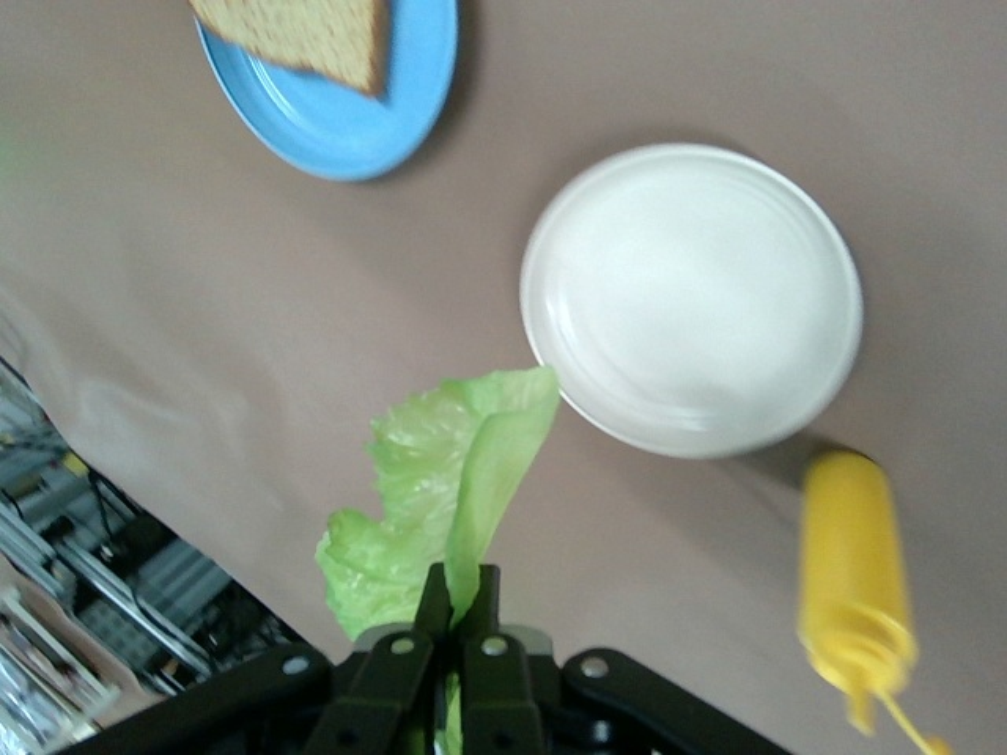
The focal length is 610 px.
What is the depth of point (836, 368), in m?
0.354
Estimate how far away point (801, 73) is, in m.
0.308
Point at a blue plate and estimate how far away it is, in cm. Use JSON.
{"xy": [340, 134], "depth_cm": 42.0}
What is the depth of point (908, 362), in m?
0.355
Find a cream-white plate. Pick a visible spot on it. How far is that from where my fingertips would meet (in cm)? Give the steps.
Where the fingertips would meet: pixel (467, 601), depth ≈ 16.4 cm
Cream-white plate: pixel (694, 310), depth ≈ 38.7 cm
Forward = object depth - fingertip depth = 38.7 - 16.4 = 22.3 cm
Right of the fingertips ≈ 13.0 cm
Down from the fingertips ≈ -10.4 cm
Total distance = √(forward² + right² + down²) = √(22.3² + 13.0² + (-10.4)²) = 27.8 cm
